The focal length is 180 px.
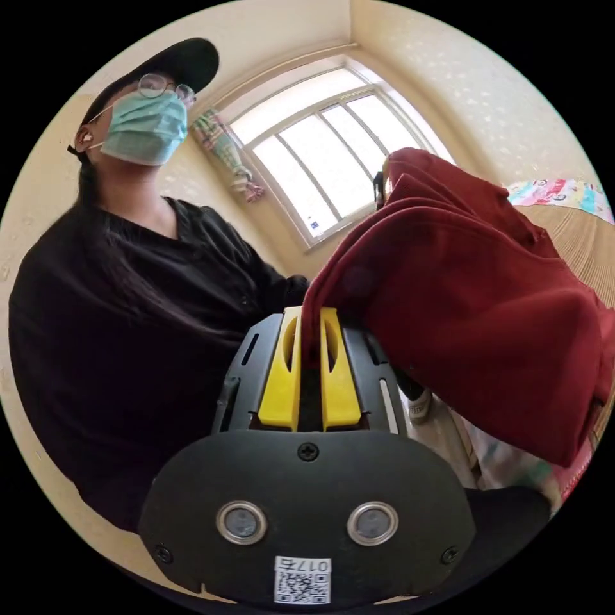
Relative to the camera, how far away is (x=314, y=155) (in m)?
1.70

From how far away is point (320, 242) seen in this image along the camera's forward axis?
6.547 feet

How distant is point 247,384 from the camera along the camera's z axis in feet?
0.23

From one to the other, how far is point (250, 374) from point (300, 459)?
0.04m

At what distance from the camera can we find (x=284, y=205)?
1904mm

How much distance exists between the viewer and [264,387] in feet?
0.23

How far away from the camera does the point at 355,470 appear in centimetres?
3.9

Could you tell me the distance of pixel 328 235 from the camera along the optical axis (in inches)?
76.91

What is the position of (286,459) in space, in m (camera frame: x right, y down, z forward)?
(-0.006, 0.043, 0.042)

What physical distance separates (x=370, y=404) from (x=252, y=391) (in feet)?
0.16

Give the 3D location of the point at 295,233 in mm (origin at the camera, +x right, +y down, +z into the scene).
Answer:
(-144, -914, 1986)

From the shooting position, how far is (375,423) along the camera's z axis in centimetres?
5.6

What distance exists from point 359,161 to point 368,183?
1.007 feet

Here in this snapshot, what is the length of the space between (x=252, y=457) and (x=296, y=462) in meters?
0.01

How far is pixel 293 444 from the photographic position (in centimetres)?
4.6

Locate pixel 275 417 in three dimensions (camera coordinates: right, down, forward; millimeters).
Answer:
(-12, 39, 60)
